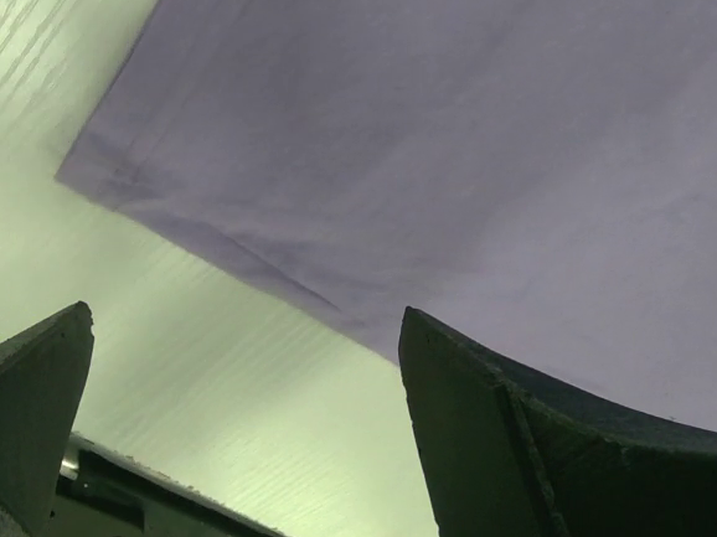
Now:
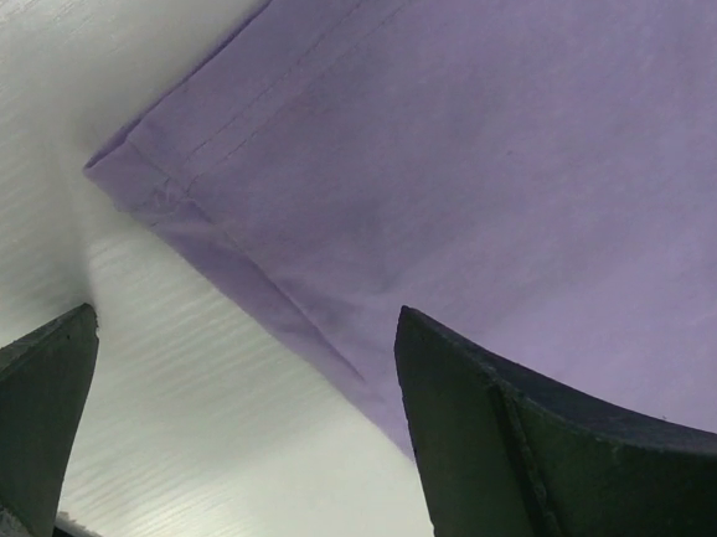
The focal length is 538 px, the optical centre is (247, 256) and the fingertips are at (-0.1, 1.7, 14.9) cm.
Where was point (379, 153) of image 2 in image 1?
[280, 115]
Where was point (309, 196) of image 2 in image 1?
[233, 162]
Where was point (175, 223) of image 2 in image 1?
[134, 203]
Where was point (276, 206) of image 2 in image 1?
[208, 175]
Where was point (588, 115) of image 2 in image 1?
[460, 40]
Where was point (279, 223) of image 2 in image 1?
[216, 188]
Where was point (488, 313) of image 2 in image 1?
[435, 230]
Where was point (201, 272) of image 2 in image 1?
[166, 238]
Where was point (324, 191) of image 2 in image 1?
[244, 155]
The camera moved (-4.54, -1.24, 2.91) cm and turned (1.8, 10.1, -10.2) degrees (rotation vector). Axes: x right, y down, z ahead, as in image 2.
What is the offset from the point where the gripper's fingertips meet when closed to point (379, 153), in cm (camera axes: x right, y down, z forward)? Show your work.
In image 1: (280, 115)
Lens distortion: small
Corrected for the turn = (280, 115) rotated by (-1.8, -10.1, 10.2) degrees = (208, 132)
Parallax in x = 208 - 379 = -171 px
Pixels from centre = 208 - 247 = -39 px
Depth = (focal length * move right - pixels from centre * move ahead) / parallax = (538 * (-4.54) - (-39) * 2.91) / (-171) = (-2442.52 - (-113.49)) / (-171) = -2329.03 / (-171) = 13.6 cm
Right of the camera = (x - centre x) * depth / focal length = (379 - 247) * 13.6 / 538 = 3.3 cm
Down from the camera = (y - centre y) * depth / focal length = (153 - 256) * 13.6 / 538 = -2.6 cm
Offset = (right, down, depth) - fingertips = (3.3, -2.6, 13.6) - (-0.1, 1.7, 14.9) = (3.4, -4.3, -1.3) cm
If I closed now, would that point be between the fingertips? no
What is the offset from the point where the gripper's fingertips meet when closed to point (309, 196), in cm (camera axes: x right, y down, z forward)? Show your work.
In image 1: (233, 162)
Lens distortion: small
Corrected for the turn = (233, 162) rotated by (-1.8, -10.1, 10.2) degrees = (153, 168)
Parallax in x = 153 - 309 = -156 px
Pixels from centre = 153 - 247 = -94 px
Depth = (focal length * move right - pixels from centre * move ahead) / parallax = (538 * (-4.54) - (-94) * 2.91) / (-156) = (-2442.52 - (-273.54)) / (-156) = -2168.98 / (-156) = 13.9 cm
Right of the camera = (x - centre x) * depth / focal length = (309 - 247) * 13.9 / 538 = 1.6 cm
Down from the camera = (y - centre y) * depth / focal length = (196 - 256) * 13.9 / 538 = -1.6 cm
Offset = (right, down, depth) - fingertips = (1.6, -1.6, 13.9) - (-0.1, 1.7, 14.9) = (1.7, -3.3, -1.0) cm
If I closed now, would that point be between the fingertips? no
